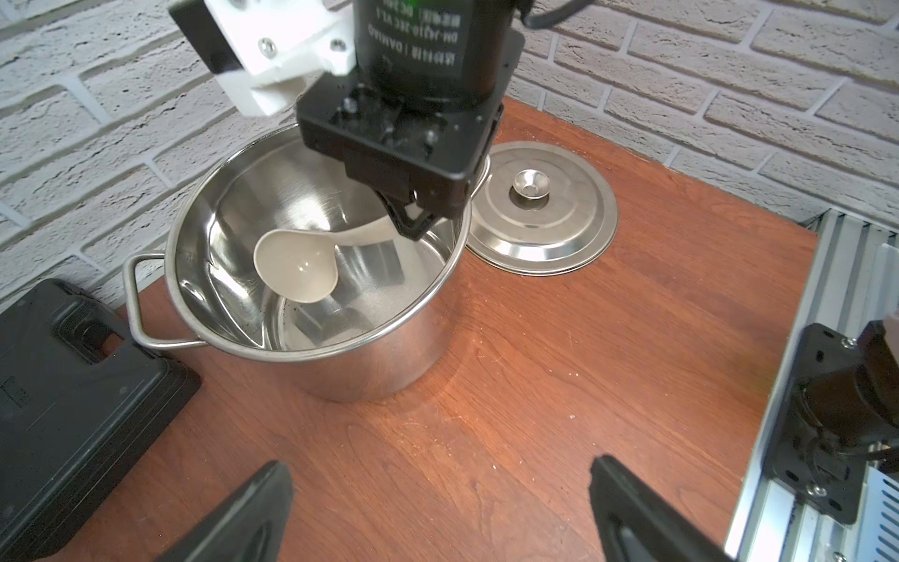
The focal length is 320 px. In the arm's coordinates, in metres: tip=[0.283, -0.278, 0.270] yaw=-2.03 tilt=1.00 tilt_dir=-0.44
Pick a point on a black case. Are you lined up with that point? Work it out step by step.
Black case: at (89, 406)
Spot straight below the gripper: (447, 483)
Offset right in the picture ≈ -0.349 m
Offset up in the picture ≈ 0.059 m
Picture right, in the arm's axes = (cos(yaw), sin(yaw)) = (cos(-2.03), sin(-2.03)) = (-0.443, -0.896)
Picture up, in the arm's axes = (-sin(yaw), cos(yaw)) = (0.896, -0.443)
Move = offset right · picture right + offset up · picture up = -0.349 · (-0.443, -0.896) + 0.059 · (0.896, -0.443) = (0.207, 0.287) m
Goal = tip + move = (0.283, -0.278) + (0.207, 0.287) = (0.490, 0.009) m
Length of the move = √(0.207² + 0.287²) = 0.354 m
Lined up (within 0.02 m)? 0.354 ≥ 0.02, so no
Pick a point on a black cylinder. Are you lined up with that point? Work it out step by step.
Black cylinder: at (413, 33)
Spot straight below the gripper: (447, 483)
Offset right in the picture ≈ -0.009 m
Offset up in the picture ≈ 0.118 m
Picture right, in the arm's axes = (cos(yaw), sin(yaw)) = (cos(-2.03), sin(-2.03)) = (-0.443, -0.896)
Picture up, in the arm's axes = (-sin(yaw), cos(yaw)) = (0.896, -0.443)
Move = offset right · picture right + offset up · picture up = -0.009 · (-0.443, -0.896) + 0.118 · (0.896, -0.443) = (0.110, -0.044) m
Goal = tip + move = (0.283, -0.278) + (0.110, -0.044) = (0.393, -0.322) m
Length of the move = √(0.110² + (-0.044)²) = 0.118 m
Lined up (within 0.02 m)? 0.118 ≥ 0.02, so no
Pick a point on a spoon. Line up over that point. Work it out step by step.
Spoon: at (295, 260)
Spot straight below the gripper: (447, 483)
Offset right in the picture ≈ -0.149 m
Offset up in the picture ≈ 0.176 m
Picture right, in the arm's axes = (cos(yaw), sin(yaw)) = (cos(-2.03), sin(-2.03)) = (-0.443, -0.896)
Picture up, in the arm's axes = (-sin(yaw), cos(yaw)) = (0.896, -0.443)
Move = offset right · picture right + offset up · picture up = -0.149 · (-0.443, -0.896) + 0.176 · (0.896, -0.443) = (0.224, 0.056) m
Goal = tip + move = (0.283, -0.278) + (0.224, 0.056) = (0.507, -0.222) m
Length of the move = √(0.224² + 0.056²) = 0.231 m
Lined up before moving (within 0.02 m)? 0.231 ≥ 0.02, so no
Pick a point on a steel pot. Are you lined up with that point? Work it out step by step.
Steel pot: at (354, 344)
Spot straight below the gripper: (447, 483)
Offset right in the picture ≈ -0.065 m
Offset up in the picture ≈ 0.076 m
Picture right, in the arm's axes = (cos(yaw), sin(yaw)) = (cos(-2.03), sin(-2.03)) = (-0.443, -0.896)
Picture up, in the arm's axes = (-sin(yaw), cos(yaw)) = (0.896, -0.443)
Move = offset right · picture right + offset up · picture up = -0.065 · (-0.443, -0.896) + 0.076 · (0.896, -0.443) = (0.097, 0.025) m
Goal = tip + move = (0.283, -0.278) + (0.097, 0.025) = (0.380, -0.253) m
Length of the move = √(0.097² + 0.025²) = 0.100 m
Lined up (within 0.02 m)? 0.100 ≥ 0.02, so no
